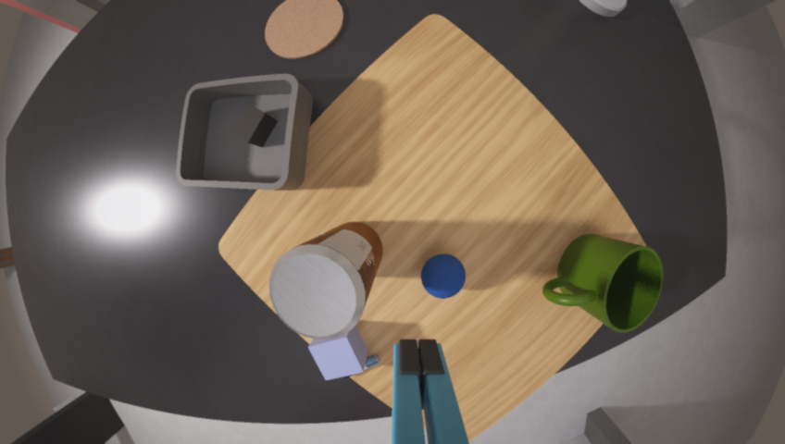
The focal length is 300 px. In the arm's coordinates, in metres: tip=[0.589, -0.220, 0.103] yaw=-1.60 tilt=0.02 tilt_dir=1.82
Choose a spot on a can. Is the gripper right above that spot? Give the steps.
Can: at (327, 280)
Going straight down, the gripper lands at: (410, 269)
Offset right in the image ≈ -0.044 m
Offset up in the image ≈ 0.028 m (measured in the arm's xy plane; from this camera angle, the point appears below the landing spot)
Image right, in the arm's axes = (cos(yaw), sin(yaw)) = (cos(-1.60), sin(-1.60)) = (-0.029, -1.000)
Image up, in the arm's axes = (-sin(yaw), cos(yaw)) = (1.000, -0.029)
Move = offset right * image right + offset up * image up = -0.044 * (-0.029, -1.000) + 0.028 * (1.000, -0.029) = (0.029, 0.043) m
New position = tip + move = (0.589, -0.220) + (0.029, 0.043) = (0.618, -0.177) m
Length of the move = sqrt(0.029^2 + 0.043^2) = 0.052 m
Lined up (within 0.02 m)? 0.052 >= 0.02, so no
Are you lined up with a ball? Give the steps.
Ball: at (442, 276)
Going straight down, the gripper lands at: (410, 269)
Offset right in the image ≈ 0.026 m
Offset up in the image ≈ 0.005 m (measured in the arm's xy plane; from this camera angle, the point appears below the landing spot)
Image right, in the arm's axes = (cos(yaw), sin(yaw)) = (cos(-1.60), sin(-1.60)) = (-0.029, -1.000)
Image up, in the arm's axes = (-sin(yaw), cos(yaw)) = (1.000, -0.029)
Move = offset right * image right + offset up * image up = 0.026 * (-0.029, -1.000) + 0.005 * (1.000, -0.029) = (0.004, -0.026) m
New position = tip + move = (0.589, -0.220) + (0.004, -0.026) = (0.593, -0.246) m
Length of the move = sqrt(0.004^2 + (-0.026)^2) = 0.026 m
Lined up (within 0.02 m)? 0.026 >= 0.02, so no
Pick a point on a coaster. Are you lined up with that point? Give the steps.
Coaster: at (304, 27)
Going straight down, the gripper lands at: (410, 269)
Offset right in the image ≈ -0.112 m
Offset up in the image ≈ 0.249 m
Image right, in the arm's axes = (cos(yaw), sin(yaw)) = (cos(-1.60), sin(-1.60)) = (-0.029, -1.000)
Image up, in the arm's axes = (-sin(yaw), cos(yaw)) = (1.000, -0.029)
Move = offset right * image right + offset up * image up = -0.112 * (-0.029, -1.000) + 0.249 * (1.000, -0.029) = (0.252, 0.105) m
New position = tip + move = (0.589, -0.220) + (0.252, 0.105) = (0.841, -0.115) m
Length of the move = sqrt(0.252^2 + 0.105^2) = 0.273 m
Lined up (within 0.02 m)? 0.273 >= 0.02, so no
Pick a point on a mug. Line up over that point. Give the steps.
Mug: at (595, 274)
Going straight down, the gripper lands at: (410, 269)
Offset right in the image ≈ 0.156 m
Offset up in the image ≈ 0.010 m
Image right, in the arm's axes = (cos(yaw), sin(yaw)) = (cos(-1.60), sin(-1.60)) = (-0.029, -1.000)
Image up, in the arm's axes = (-sin(yaw), cos(yaw)) = (1.000, -0.029)
Move = offset right * image right + offset up * image up = 0.156 * (-0.029, -1.000) + 0.010 * (1.000, -0.029) = (0.005, -0.156) m
New position = tip + move = (0.589, -0.220) + (0.005, -0.156) = (0.594, -0.376) m
Length of the move = sqrt(0.005^2 + (-0.156)^2) = 0.156 m
Already lined up (within 0.02 m)? 0.156 >= 0.02, so no
